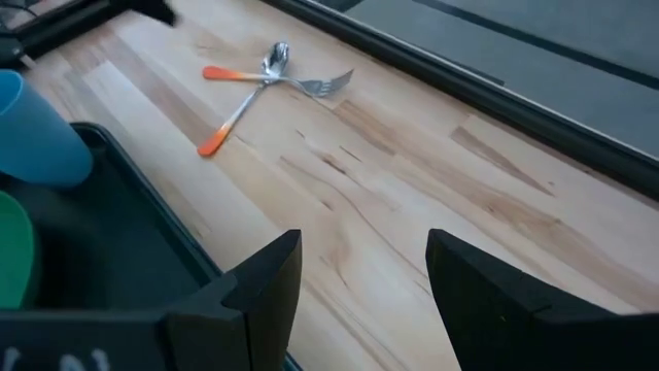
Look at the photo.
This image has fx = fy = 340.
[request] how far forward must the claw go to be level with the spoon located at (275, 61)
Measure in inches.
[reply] 13 inches.
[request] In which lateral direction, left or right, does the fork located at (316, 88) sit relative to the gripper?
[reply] Left.
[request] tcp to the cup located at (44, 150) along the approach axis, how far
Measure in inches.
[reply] 8 inches.
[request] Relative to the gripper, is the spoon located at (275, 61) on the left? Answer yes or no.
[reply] Yes.
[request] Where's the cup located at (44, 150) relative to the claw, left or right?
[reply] Left.
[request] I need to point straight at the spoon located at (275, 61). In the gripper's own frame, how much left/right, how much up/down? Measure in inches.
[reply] 3 inches left and 2 inches up.
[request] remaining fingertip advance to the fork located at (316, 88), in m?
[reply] 0.31 meters.
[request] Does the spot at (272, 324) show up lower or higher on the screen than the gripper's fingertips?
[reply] Lower.
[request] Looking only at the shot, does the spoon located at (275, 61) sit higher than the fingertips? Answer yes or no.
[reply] Yes.
